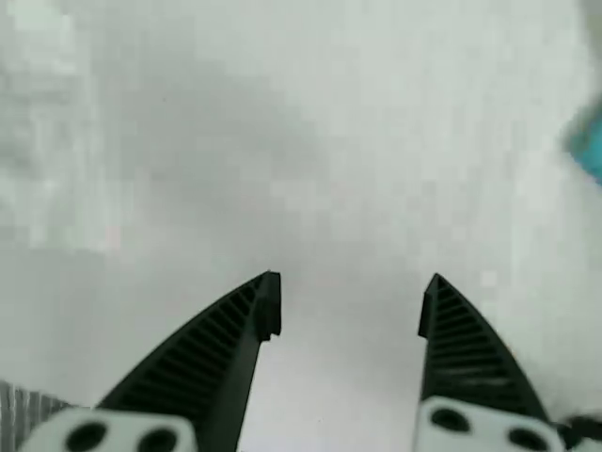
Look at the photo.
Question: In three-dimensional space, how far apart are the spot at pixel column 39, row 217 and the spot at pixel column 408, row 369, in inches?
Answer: around 7.8 inches

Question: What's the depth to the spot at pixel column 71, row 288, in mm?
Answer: around 227 millimeters

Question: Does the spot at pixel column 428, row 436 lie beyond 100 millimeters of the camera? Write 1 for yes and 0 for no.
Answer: 0

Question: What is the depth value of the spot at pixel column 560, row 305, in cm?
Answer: around 18.1 centimeters

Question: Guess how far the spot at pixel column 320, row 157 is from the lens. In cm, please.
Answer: around 18.5 centimeters

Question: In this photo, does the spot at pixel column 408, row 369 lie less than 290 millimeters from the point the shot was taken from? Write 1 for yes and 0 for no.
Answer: 1

